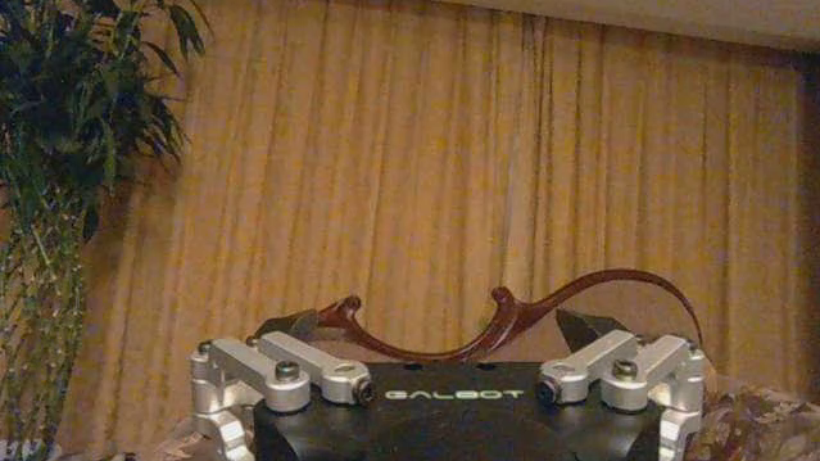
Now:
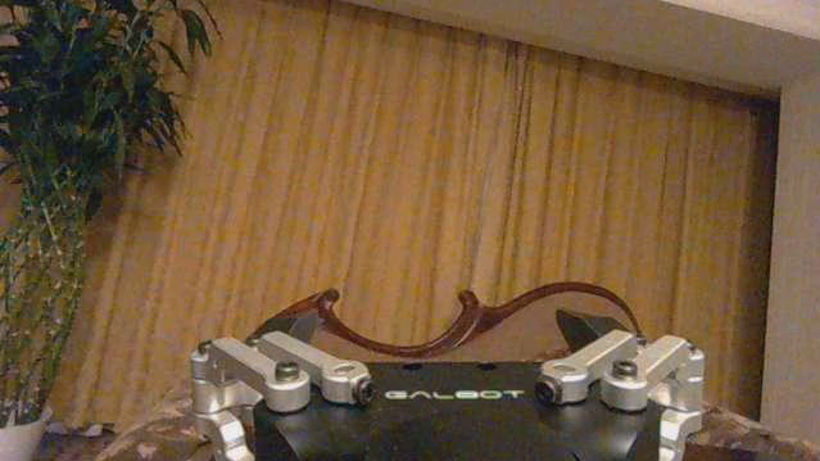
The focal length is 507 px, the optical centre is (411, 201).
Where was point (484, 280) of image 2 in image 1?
[518, 274]
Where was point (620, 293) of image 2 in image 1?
[667, 277]
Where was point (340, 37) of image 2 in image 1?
[343, 26]
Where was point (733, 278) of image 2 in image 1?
[790, 253]
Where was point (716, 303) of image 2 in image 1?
[773, 282]
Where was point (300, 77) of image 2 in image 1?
[304, 72]
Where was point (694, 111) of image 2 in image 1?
[733, 75]
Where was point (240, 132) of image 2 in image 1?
[244, 136]
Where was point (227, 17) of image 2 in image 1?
[222, 13]
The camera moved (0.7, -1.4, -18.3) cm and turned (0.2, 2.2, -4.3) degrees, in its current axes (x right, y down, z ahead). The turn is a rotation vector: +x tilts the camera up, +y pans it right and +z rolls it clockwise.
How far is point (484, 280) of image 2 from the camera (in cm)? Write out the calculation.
Same point in image 1: (518, 274)
Lens distortion: small
Without the rotation = (518, 274) rotated by (-0.2, -2.2, 4.3) degrees = (492, 282)
Parallax in x = 492 - 484 = 8 px, too small to triangulate
Depth ~ 261.1 cm
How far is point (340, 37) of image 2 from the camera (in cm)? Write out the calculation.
Same point in image 1: (343, 26)
Lens distortion: small
Without the rotation = (343, 26) rotated by (-0.2, -2.2, 4.3) degrees = (337, 22)
Parallax in y = 22 - 37 = -15 px
Pixels from centre = 22 - 201 = -179 px
Depth = (focal length * move down - pixels from centre * move ahead) / parallax = (507 * (-1.4) - (-179) * (-18.3)) / (-15) = (-709.8 - 3275.7) / (-15) = -3985.5 / (-15) = 265.7 cm
